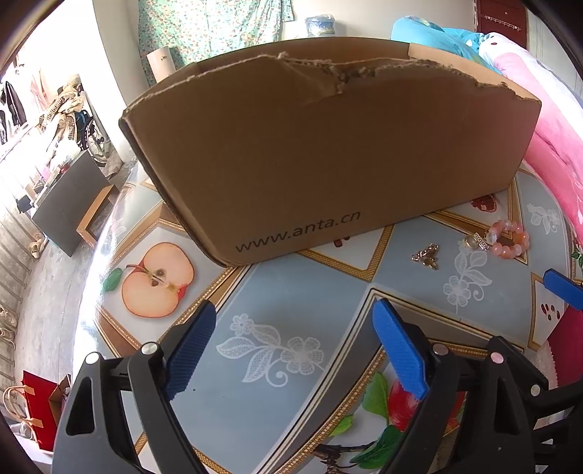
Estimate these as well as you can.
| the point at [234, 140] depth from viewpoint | 0.072 m. |
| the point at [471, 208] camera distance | 0.150 m. |
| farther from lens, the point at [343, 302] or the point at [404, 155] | The point at [343, 302]. |
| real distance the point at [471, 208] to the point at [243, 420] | 0.232 m. |
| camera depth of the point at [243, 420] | 0.090 m. |
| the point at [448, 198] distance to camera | 0.134 m. |
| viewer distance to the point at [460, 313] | 0.106 m. |
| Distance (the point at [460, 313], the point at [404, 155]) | 0.100 m. |
